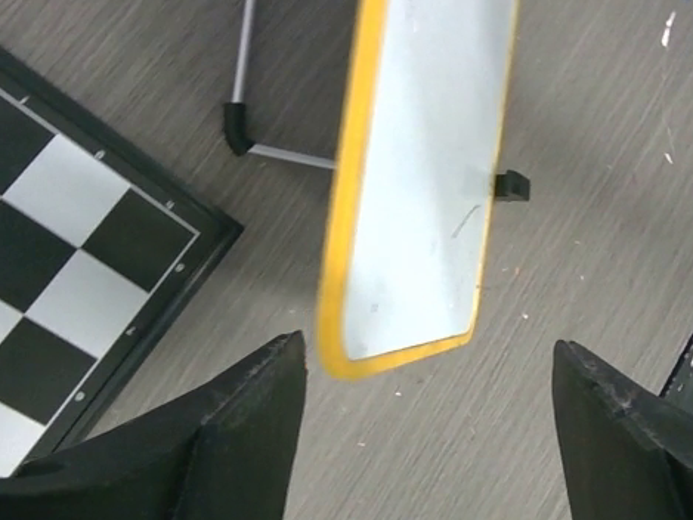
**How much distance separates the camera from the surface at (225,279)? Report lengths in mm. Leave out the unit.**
337

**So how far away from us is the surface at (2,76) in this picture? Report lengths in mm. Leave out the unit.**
288

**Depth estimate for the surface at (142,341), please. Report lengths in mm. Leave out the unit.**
306

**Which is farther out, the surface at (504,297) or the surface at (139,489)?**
surface at (504,297)

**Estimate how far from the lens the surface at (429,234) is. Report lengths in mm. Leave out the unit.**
233

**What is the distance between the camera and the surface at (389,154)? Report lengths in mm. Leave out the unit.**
180

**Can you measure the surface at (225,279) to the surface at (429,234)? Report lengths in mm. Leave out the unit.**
139

